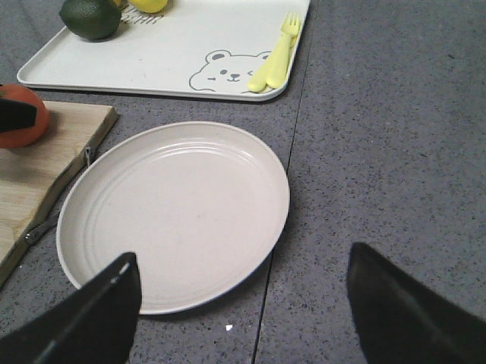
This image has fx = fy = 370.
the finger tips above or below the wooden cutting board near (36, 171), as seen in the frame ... below
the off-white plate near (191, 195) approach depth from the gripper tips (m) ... 0.22
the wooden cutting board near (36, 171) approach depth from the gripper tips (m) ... 0.26
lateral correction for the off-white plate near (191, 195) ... left
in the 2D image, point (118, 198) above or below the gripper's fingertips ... above
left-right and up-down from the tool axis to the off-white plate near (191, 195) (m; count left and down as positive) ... +0.05, +0.07
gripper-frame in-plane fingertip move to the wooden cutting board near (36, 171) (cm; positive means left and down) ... +21, +6
